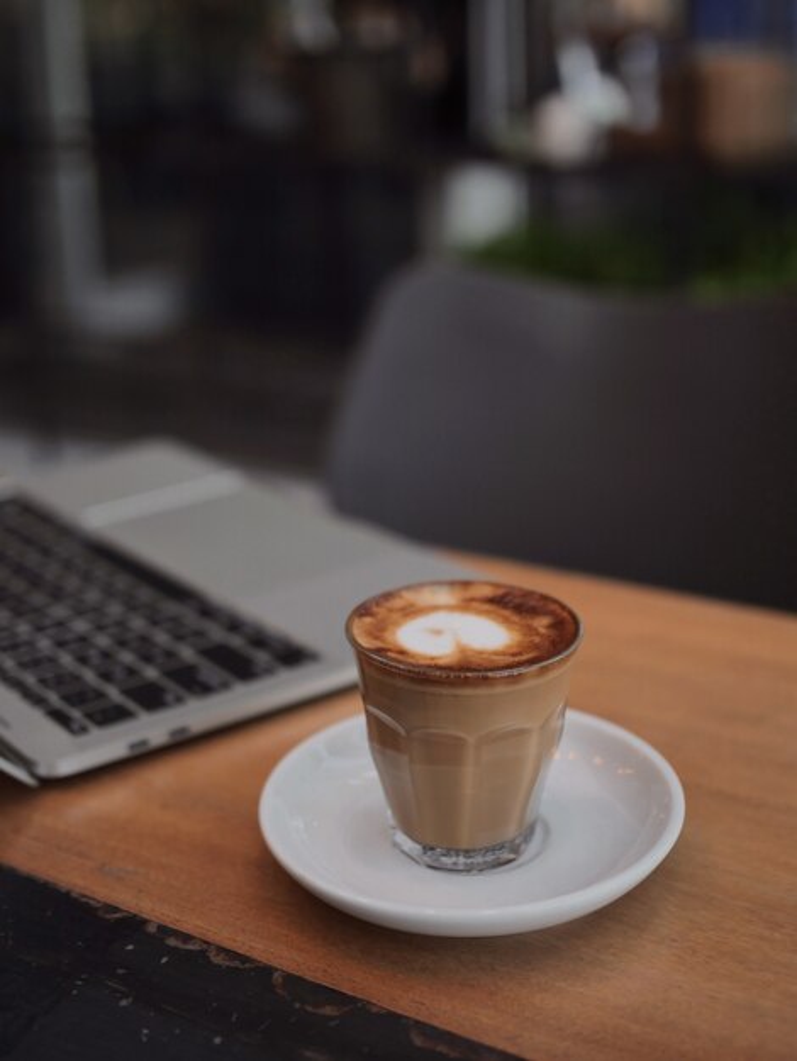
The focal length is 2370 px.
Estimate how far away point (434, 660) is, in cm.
79.5
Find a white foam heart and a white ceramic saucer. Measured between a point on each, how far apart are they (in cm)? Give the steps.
White foam heart: pixel (451, 633), depth ≈ 81.5 cm
White ceramic saucer: pixel (521, 895), depth ≈ 79.0 cm
Offset in the image plane ≈ 9.0 cm
Depth offset = 81.5 − 79.0 = 2.5 cm
Distance = √(offset in the image plane² + depth offset²) = √(9.0² + 2.5²) = 9.3 cm
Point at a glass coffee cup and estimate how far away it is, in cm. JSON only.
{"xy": [465, 714], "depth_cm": 78.5}
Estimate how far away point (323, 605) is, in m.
1.023
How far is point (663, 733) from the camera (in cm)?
92.6
